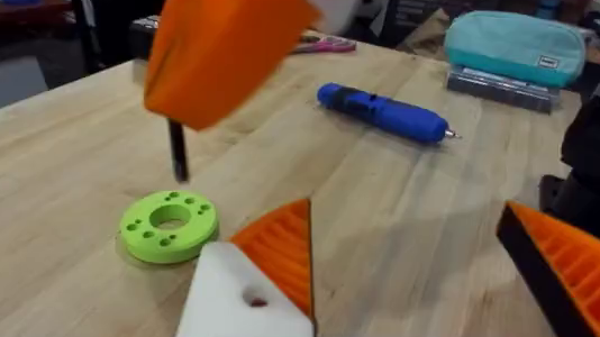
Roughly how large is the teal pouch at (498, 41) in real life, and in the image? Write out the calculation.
Physical size ≈ 24.2 cm
Opposite edges: (448, 30), (584, 61)
Size in pixels = √((584 - 448)² + (61 - 30)²) = 139 px
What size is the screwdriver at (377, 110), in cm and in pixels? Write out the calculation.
Physical size ≈ 22.9 cm
Opposite edges: (318, 90), (460, 138)
Size in pixels = √((460 - 318)² + (138 - 90)²) = 150 px
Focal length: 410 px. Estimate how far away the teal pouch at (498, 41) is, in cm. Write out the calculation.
Depth = focal length · physical size / size in pixels = 410 · 24.2 / 139 = 71.4 cm
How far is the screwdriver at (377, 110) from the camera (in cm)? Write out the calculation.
Depth = focal length · physical size / size in pixels = 410 · 22.9 / 150 = 62.6 cm
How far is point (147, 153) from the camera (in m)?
0.508
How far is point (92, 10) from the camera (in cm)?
243.4
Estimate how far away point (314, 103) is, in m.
0.670
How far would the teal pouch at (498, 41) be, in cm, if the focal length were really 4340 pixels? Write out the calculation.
Depth = focal length · physical size / size in pixels = 4340 · 24.2 / 139 = 755.6 cm
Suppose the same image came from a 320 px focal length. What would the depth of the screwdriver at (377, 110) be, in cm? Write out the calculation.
Depth = focal length · physical size / size in pixels = 320 · 22.9 / 150 = 48.9 cm
